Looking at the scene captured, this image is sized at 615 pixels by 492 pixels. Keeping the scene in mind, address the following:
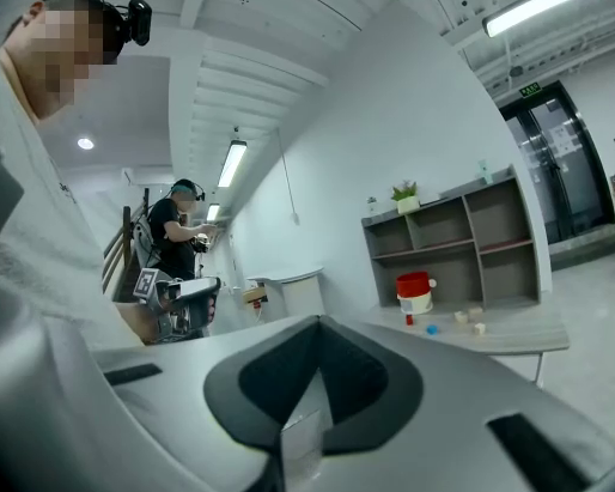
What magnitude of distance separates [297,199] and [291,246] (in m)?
0.602

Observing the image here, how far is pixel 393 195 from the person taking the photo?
96.7 centimetres

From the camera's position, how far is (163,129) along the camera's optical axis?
7.711 ft

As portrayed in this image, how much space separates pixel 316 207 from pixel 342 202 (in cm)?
36.2

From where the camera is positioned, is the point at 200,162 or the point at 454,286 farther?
the point at 200,162

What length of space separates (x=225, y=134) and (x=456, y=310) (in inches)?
115.23

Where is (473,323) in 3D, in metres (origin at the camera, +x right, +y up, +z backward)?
(0.680, -0.352, -0.566)

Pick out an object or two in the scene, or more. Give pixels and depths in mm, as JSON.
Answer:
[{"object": "blocks", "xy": [431, 327], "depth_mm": 655}, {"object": "container", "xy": [415, 293], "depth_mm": 865}]

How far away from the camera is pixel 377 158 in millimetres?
1106

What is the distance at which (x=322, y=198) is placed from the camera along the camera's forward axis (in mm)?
1660

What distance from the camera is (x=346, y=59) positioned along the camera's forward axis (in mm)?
1066

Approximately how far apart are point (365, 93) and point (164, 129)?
133.93 inches

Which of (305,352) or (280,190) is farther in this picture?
(280,190)

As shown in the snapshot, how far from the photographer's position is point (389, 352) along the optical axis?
0.069 meters

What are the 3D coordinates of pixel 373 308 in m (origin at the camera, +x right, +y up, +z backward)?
(0.443, -0.431, -1.166)

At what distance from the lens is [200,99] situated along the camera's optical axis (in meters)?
1.402

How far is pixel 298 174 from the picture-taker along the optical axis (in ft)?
6.290

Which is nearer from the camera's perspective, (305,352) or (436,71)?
(305,352)
